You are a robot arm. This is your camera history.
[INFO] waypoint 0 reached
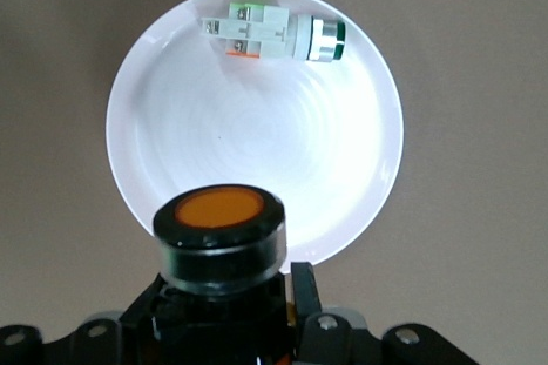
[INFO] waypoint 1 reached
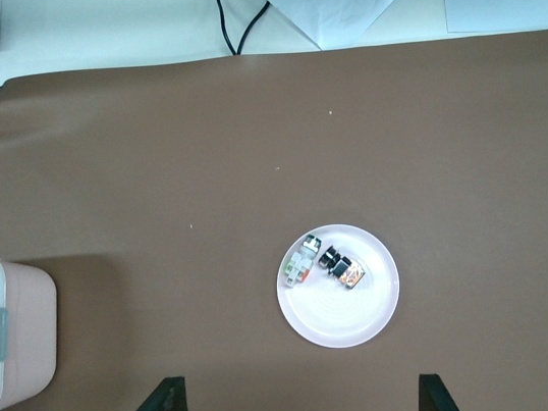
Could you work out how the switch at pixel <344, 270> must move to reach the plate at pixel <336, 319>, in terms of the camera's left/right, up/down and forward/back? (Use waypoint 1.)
Left 1.2 centimeters; down 7.5 centimeters; forward 0.7 centimeters
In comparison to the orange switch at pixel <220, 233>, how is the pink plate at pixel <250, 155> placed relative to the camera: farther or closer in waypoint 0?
Farther
